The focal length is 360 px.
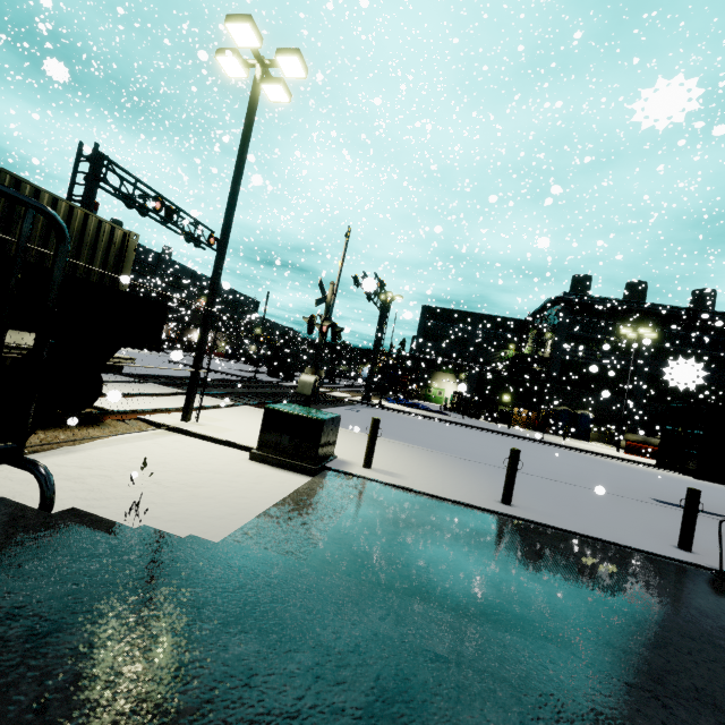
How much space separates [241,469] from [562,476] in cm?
1253

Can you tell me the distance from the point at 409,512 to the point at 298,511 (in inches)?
77.0

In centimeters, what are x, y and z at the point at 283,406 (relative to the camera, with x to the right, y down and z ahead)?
(-177, 98, 813)

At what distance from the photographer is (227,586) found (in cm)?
99

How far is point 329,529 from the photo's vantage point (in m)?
4.89

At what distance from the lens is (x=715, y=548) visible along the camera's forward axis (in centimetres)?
740

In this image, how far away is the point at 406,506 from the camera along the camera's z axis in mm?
6398

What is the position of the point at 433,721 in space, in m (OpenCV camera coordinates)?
(0.14, 0.70, 0.71)

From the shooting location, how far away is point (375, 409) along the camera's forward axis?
27.1 metres

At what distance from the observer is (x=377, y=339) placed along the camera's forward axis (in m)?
30.3

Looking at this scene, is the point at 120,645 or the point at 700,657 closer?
the point at 120,645

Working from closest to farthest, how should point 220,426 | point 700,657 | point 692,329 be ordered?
point 700,657 → point 220,426 → point 692,329

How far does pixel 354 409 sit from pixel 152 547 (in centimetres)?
2247

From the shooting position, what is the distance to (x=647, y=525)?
8.21m

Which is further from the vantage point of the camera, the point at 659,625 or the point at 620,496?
the point at 620,496

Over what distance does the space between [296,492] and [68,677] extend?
5.74 meters

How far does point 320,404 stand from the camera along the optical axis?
21.7 metres

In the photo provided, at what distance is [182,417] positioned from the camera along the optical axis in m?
9.36

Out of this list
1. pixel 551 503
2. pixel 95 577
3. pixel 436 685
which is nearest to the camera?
pixel 436 685

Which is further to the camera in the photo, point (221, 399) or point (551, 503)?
point (221, 399)

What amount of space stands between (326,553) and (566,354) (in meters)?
40.7

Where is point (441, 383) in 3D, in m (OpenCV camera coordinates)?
(12.27, 3.27, 56.50)

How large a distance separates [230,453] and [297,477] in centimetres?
176
